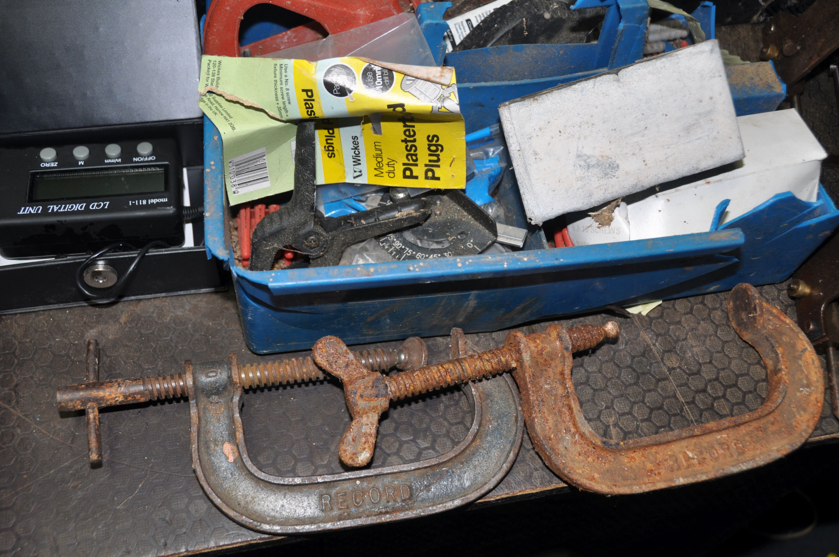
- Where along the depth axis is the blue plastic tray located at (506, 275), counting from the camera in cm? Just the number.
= 33.8
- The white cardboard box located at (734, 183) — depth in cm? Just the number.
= 38.2
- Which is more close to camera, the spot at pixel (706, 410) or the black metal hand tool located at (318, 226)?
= black metal hand tool located at (318, 226)
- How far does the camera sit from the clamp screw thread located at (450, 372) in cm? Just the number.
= 35.1
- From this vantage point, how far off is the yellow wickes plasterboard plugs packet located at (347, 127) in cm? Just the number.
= 37.1
